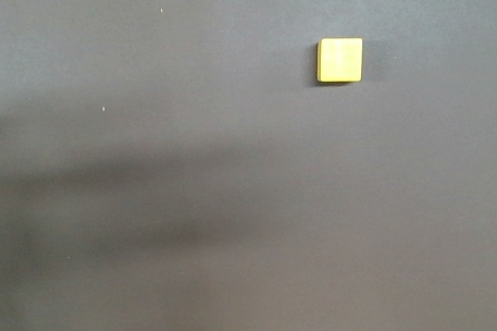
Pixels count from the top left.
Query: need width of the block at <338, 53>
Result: 5.3 cm
